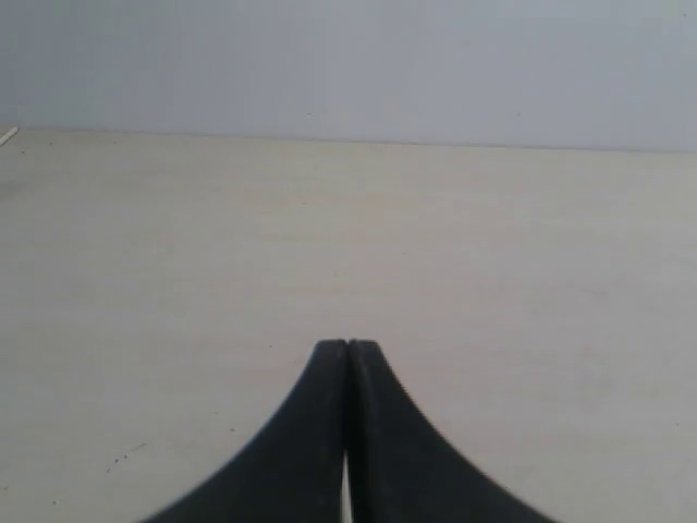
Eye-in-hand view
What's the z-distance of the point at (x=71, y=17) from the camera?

Approximately 56.7 centimetres.

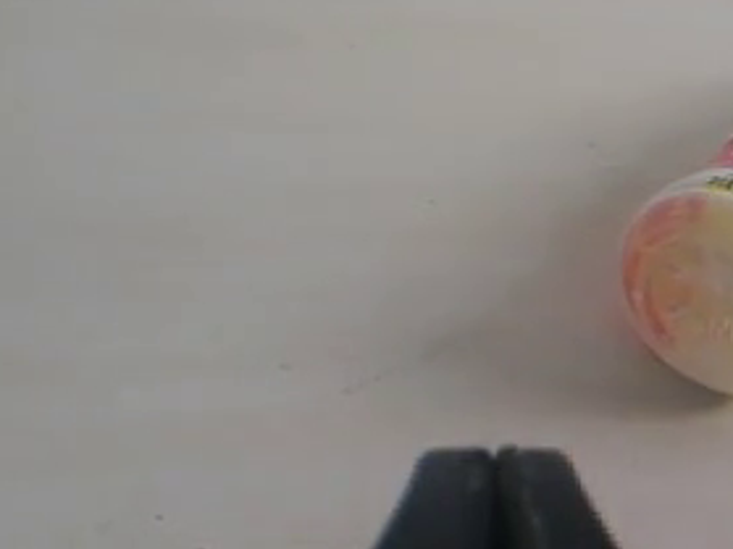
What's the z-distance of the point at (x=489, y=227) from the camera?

Approximately 43.6 centimetres.

